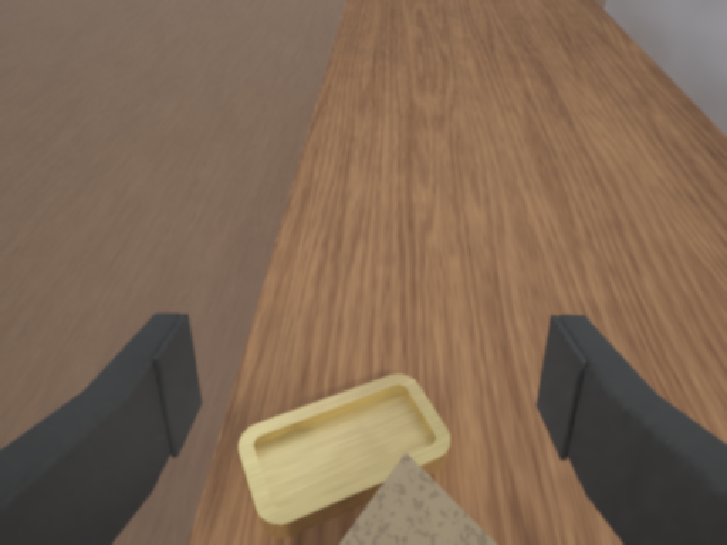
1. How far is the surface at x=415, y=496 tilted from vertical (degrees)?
62°
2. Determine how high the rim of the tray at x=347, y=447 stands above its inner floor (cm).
1 centimeter
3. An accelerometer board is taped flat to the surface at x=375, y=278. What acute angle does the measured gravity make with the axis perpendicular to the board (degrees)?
0°
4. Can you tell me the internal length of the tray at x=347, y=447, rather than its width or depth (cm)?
11 centimeters
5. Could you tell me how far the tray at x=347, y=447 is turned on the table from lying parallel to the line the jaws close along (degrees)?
25°
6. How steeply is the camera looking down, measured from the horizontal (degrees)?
42°
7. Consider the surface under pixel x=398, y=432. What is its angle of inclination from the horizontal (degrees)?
0°
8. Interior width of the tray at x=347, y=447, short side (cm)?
5 centimeters
